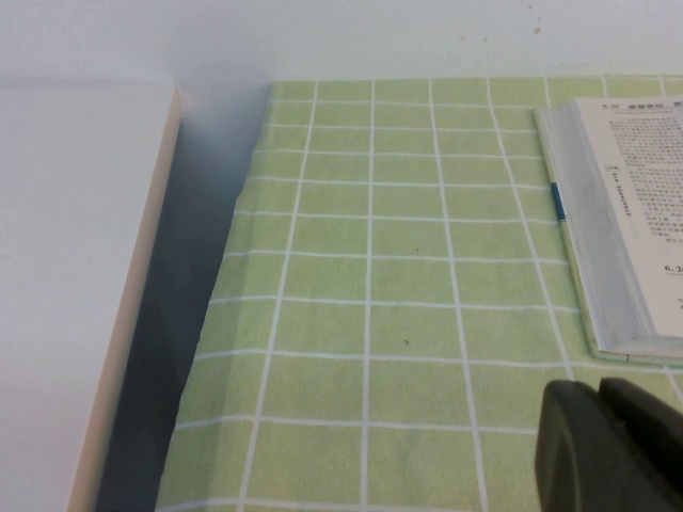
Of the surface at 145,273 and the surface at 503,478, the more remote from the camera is the surface at 145,273.
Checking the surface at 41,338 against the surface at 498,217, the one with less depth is the surface at 41,338.
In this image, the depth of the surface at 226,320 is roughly 34.6 centimeters.
